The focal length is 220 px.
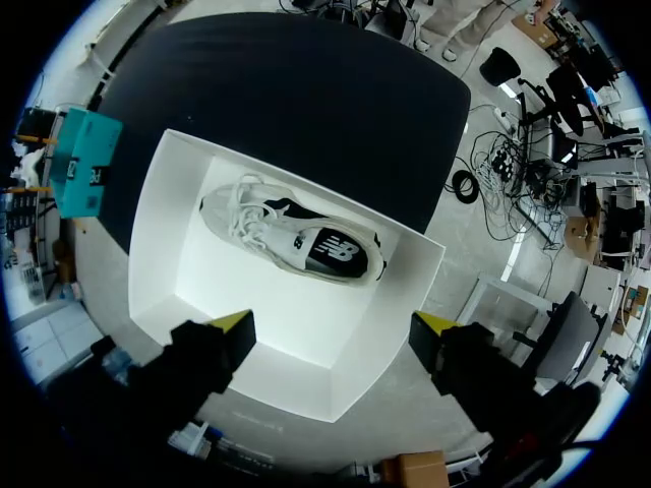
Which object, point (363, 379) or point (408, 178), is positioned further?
point (408, 178)

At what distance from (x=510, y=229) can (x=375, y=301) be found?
139.9cm

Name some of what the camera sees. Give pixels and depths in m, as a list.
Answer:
- white box [184,234]: 0.342 m

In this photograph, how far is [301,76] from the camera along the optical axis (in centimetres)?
31.4

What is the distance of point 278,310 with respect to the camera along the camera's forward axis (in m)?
0.364

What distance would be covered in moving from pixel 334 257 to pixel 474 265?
1.233 metres

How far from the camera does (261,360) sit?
33.0 centimetres

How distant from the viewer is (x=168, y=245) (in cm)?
30.1

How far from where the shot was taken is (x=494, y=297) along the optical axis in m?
1.136

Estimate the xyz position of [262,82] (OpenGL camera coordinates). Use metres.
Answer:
(-0.128, 0.301, -0.315)

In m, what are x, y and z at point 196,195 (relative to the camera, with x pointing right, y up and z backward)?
(-0.245, 0.081, -0.334)

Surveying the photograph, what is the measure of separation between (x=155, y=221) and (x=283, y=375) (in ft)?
1.095

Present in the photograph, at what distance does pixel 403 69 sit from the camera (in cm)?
30.9

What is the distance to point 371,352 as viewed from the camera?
0.281 metres

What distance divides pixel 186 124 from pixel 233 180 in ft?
0.624

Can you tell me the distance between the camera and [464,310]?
45.09 inches

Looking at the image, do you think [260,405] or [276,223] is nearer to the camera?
[276,223]

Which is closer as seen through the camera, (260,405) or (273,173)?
(273,173)
